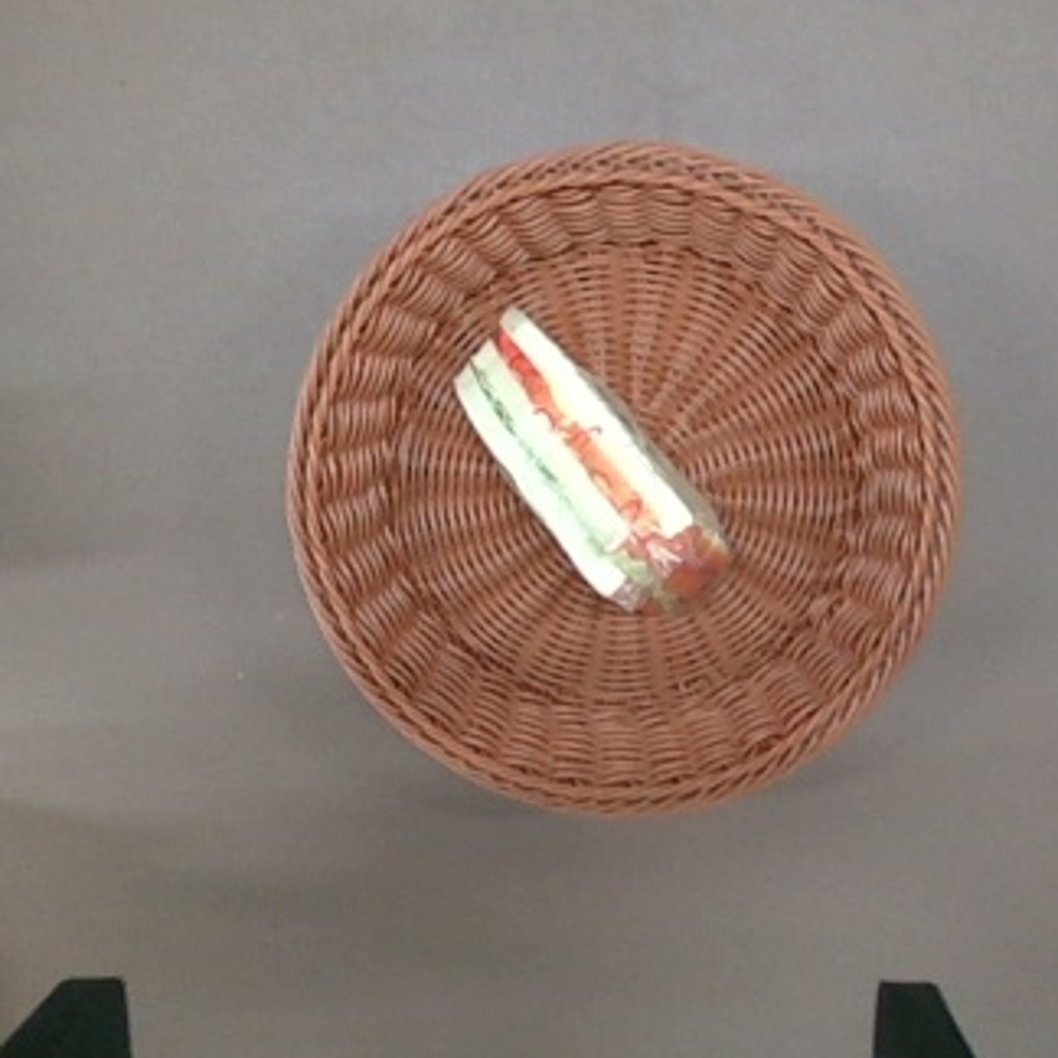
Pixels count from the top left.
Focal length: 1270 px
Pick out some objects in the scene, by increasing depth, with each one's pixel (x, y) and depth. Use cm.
- packaged bread: [618, 511]; 48.9 cm
- brown wicker basket: [749, 328]; 57.8 cm

